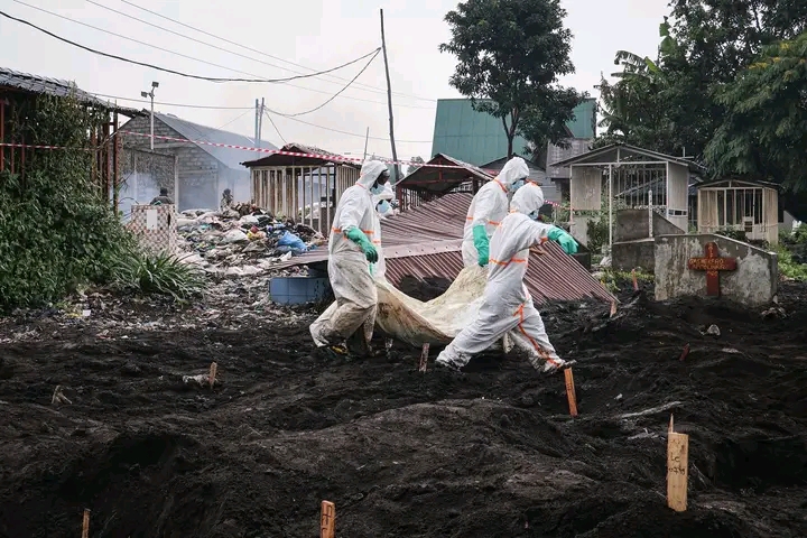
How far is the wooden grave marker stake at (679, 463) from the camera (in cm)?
375.4
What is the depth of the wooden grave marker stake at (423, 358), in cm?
840.6
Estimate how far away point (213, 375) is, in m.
8.234
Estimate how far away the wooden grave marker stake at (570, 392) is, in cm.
712.5
